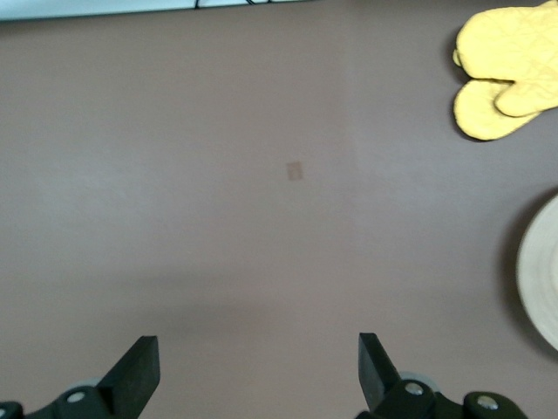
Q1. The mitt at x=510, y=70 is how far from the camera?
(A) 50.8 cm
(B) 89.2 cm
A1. (A) 50.8 cm

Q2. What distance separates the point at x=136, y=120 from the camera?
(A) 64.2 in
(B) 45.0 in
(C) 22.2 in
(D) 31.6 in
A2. (C) 22.2 in

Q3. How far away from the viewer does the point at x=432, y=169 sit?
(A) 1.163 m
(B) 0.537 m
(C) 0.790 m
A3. (B) 0.537 m

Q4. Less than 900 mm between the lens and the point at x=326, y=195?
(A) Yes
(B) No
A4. (A) Yes

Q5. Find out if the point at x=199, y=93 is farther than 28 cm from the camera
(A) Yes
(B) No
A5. (A) Yes

